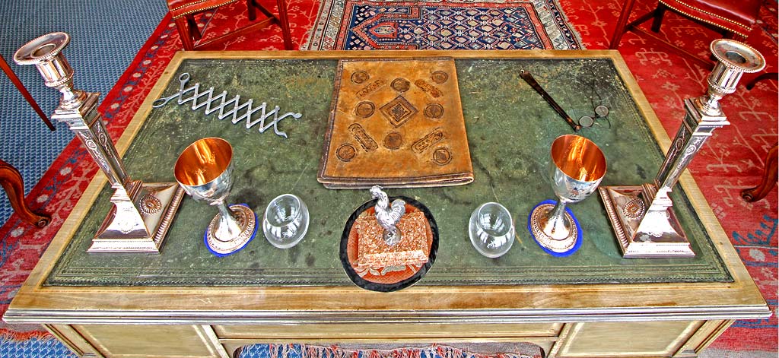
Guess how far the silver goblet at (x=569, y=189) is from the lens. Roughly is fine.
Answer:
approx. 71 centimetres
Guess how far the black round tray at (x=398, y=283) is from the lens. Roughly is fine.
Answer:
approx. 72 centimetres
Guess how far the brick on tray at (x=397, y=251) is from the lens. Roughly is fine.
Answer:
approx. 73 centimetres
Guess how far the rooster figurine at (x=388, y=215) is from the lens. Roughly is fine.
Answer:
approx. 71 centimetres
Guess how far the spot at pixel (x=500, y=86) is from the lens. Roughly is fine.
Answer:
approx. 102 centimetres
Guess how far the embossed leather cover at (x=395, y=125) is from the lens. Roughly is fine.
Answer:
approx. 93 centimetres
